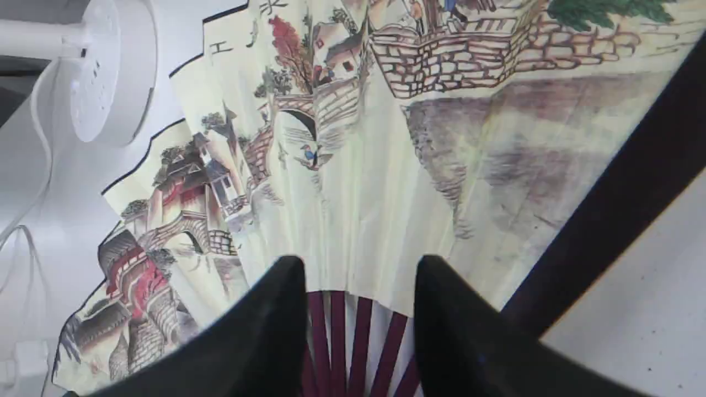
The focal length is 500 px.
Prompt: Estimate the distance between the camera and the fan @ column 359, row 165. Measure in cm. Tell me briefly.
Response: Maybe 23.7 centimeters.

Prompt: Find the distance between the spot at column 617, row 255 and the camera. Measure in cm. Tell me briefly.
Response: About 15.5 centimeters from the camera.

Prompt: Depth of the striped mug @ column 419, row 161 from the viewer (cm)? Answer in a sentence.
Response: I can't spot any striped mug.

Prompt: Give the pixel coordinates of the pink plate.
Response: I don't see the pink plate anywhere in the frame.

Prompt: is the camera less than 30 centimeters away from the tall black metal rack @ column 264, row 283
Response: I don't see a tall black metal rack.

